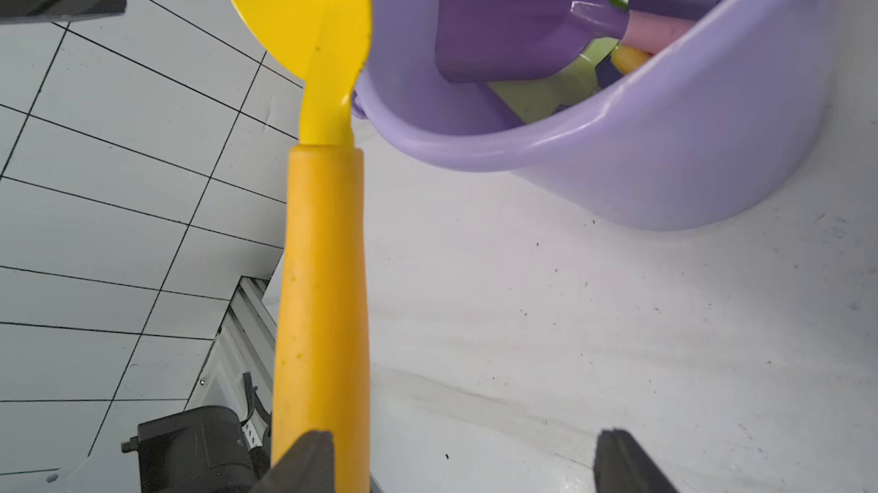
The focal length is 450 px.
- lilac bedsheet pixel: Not in view.
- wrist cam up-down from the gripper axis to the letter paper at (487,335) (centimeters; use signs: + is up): Not in the image.
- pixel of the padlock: Not in the image.
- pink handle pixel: (657,32)
